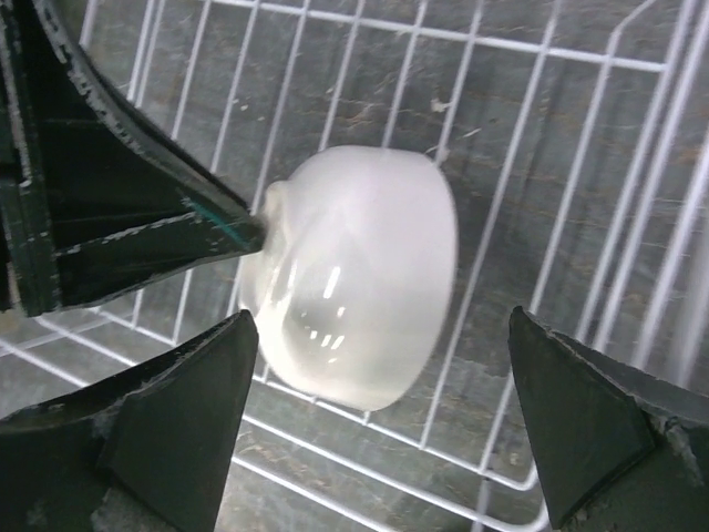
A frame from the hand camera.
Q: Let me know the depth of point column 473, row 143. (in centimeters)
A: Roughly 24.0 cm.
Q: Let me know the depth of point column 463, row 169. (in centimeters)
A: Roughly 24.2 cm.
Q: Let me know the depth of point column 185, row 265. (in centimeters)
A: Roughly 18.7 cm.
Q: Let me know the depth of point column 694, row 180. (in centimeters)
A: Roughly 20.4 cm.
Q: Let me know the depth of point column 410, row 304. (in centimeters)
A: Roughly 17.1 cm.
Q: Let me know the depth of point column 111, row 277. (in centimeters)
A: Roughly 16.9 cm.
